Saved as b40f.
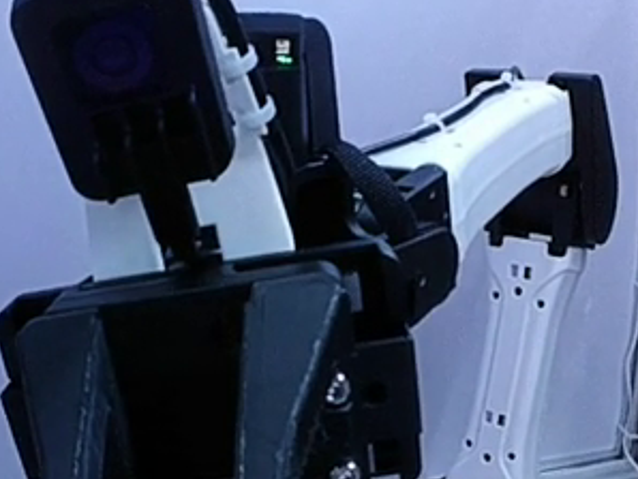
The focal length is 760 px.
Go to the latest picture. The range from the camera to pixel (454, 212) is 331 millimeters.
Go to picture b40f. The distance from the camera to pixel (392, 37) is 642 millimeters.
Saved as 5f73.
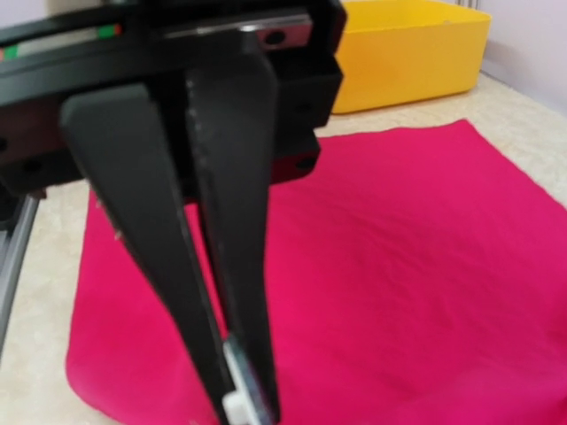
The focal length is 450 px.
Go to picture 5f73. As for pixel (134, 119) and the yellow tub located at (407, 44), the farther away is the yellow tub located at (407, 44).
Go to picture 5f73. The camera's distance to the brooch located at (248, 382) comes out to 77 millimeters.
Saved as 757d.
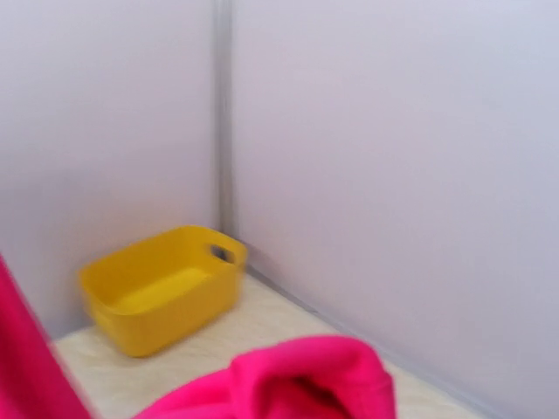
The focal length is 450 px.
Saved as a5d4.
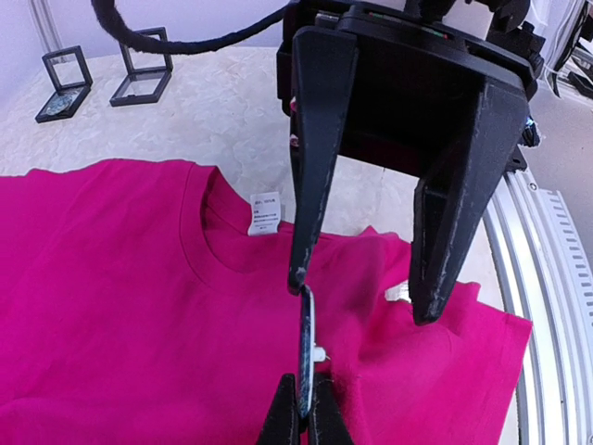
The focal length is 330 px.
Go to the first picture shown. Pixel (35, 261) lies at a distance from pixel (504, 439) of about 431 millimeters.
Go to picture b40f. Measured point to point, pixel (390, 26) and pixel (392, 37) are 10 millimeters apart.
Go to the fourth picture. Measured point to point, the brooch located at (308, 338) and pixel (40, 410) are 229 millimeters apart.
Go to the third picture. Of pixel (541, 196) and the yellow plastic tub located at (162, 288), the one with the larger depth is the yellow plastic tub located at (162, 288).
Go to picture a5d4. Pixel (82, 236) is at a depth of 245 millimeters.
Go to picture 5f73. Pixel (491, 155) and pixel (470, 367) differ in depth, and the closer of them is pixel (470, 367).
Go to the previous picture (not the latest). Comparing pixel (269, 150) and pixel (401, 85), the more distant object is pixel (269, 150).
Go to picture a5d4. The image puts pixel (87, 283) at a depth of 225 millimeters.
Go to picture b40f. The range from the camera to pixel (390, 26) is 639 millimeters.
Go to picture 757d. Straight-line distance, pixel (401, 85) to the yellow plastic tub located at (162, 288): 653 millimeters.
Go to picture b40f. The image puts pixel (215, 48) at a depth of 158 millimeters.
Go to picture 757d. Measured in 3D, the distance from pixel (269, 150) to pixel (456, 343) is 507 millimeters.
